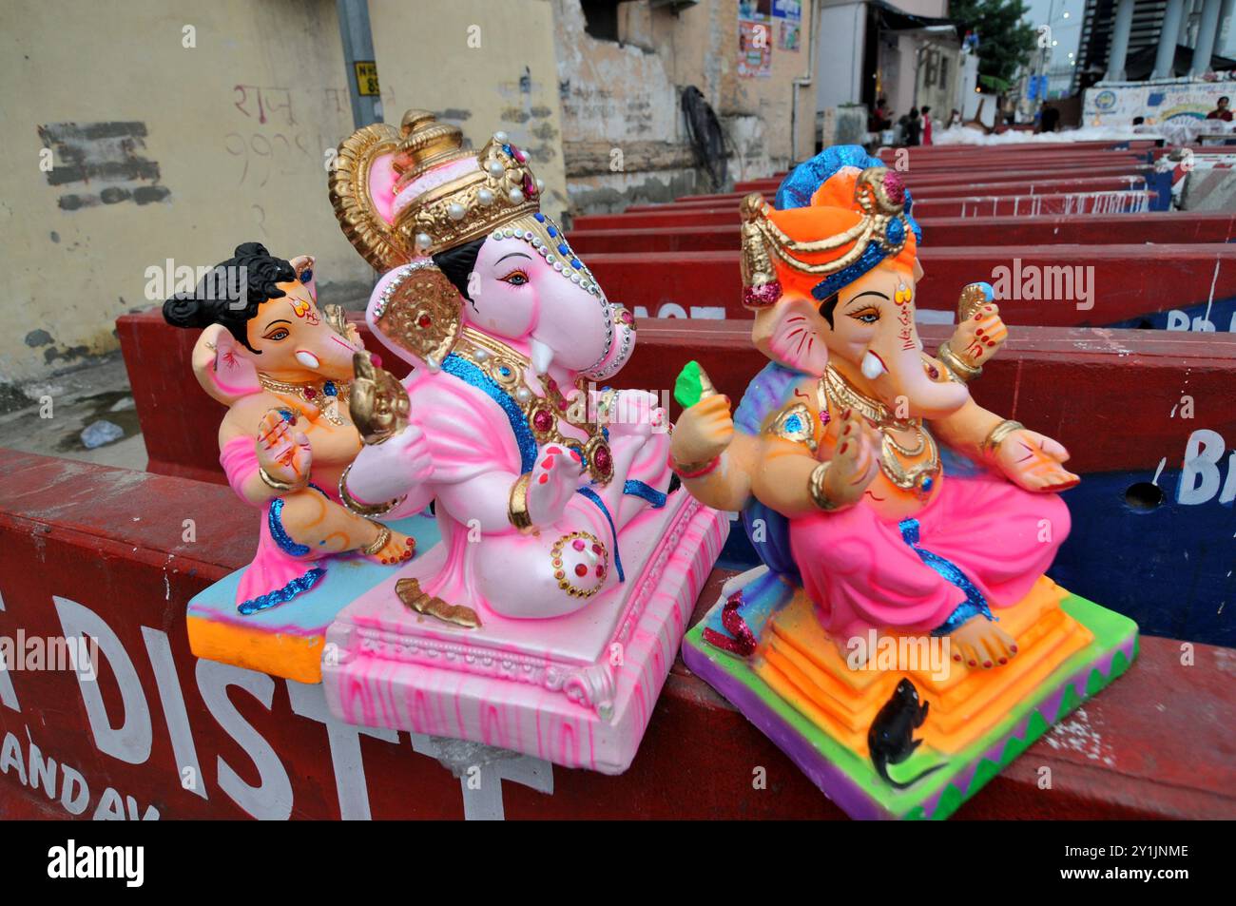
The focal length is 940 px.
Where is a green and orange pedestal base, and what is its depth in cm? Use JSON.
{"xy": [950, 687], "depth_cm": 50.1}
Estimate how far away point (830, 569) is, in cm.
49.3
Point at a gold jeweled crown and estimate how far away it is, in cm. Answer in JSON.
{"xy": [434, 204], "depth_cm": 53.6}
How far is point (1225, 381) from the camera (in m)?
0.70
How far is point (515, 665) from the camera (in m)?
0.55
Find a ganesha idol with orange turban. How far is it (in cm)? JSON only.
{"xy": [884, 517], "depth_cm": 53.5}
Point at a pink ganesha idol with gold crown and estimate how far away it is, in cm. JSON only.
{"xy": [506, 468], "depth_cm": 55.7}
